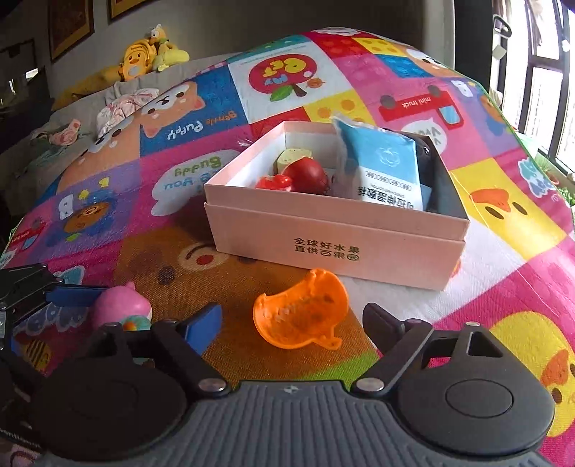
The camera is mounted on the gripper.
<question>Is the play mat @ (413, 305) farther from the camera than the red apple @ (309, 175), or is it the other way around?</question>
<answer>the red apple</answer>
<question>How far into the scene is the pink box @ (323, 241), counting from the camera in millimetres?</question>
<answer>about 196 mm</answer>
<question>Judge whether the orange scoop @ (302, 314) lies more than 300 mm away from the camera. (yes/no)</question>
<answer>no</answer>
<question>How far from the camera would you say the spot at pixel (301, 355) is in millimetres?</question>
<answer>about 163 mm</answer>
